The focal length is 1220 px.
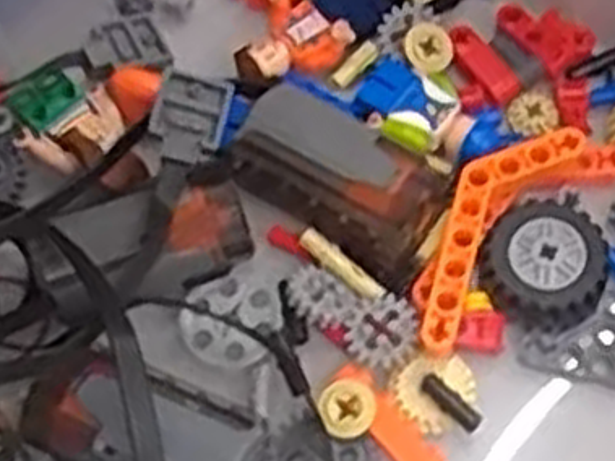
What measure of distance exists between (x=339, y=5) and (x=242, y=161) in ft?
0.187

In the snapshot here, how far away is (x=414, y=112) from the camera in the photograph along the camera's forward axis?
292 millimetres

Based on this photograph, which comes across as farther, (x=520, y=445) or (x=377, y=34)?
(x=377, y=34)

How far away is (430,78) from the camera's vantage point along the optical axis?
0.300m

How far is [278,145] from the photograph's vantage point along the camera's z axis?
0.933 feet

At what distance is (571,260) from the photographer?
0.273 metres

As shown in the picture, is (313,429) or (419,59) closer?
(313,429)

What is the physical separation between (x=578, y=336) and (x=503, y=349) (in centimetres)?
1.8

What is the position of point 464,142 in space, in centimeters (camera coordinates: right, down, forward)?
(3.7, -2.1, 28.8)

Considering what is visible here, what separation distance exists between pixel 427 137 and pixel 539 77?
0.121 ft

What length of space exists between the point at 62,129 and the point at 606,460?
0.494ft

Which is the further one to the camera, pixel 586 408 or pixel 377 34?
pixel 377 34

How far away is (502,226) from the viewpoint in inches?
10.98

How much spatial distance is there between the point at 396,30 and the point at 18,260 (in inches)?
4.29

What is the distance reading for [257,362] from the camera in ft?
0.922

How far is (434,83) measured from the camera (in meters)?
0.298

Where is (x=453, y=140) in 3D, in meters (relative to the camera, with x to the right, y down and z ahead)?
(0.035, -0.021, 0.290)

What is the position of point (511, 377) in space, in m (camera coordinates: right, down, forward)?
(0.047, 0.034, 0.277)

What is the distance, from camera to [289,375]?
278mm

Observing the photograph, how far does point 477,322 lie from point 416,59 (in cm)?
6.9

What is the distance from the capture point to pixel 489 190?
11.07 inches
